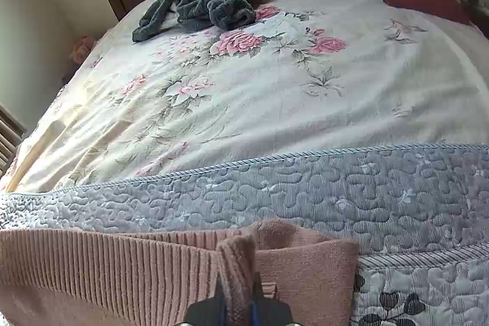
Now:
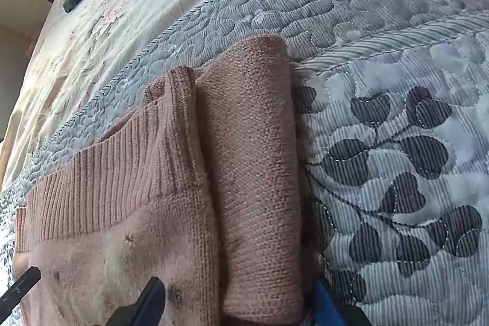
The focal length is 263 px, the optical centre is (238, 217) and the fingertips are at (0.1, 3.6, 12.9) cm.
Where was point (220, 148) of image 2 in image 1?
[311, 302]
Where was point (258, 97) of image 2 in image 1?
[341, 283]
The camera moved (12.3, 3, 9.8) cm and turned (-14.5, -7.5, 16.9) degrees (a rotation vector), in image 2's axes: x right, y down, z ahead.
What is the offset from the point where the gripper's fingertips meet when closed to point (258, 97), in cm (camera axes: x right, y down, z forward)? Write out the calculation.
Same point in image 1: (341, 283)
Lens distortion: too large to triangulate
Depth: about 12.1 cm
Right of the camera: about 1.0 cm
Down from the camera: about -6.0 cm
Offset = (right, down, depth) - fingertips = (1.0, -6.0, 12.1) - (0.1, 3.6, 12.9) = (0.9, -9.6, -0.8) cm
Would the fingertips close on that exact spot? no
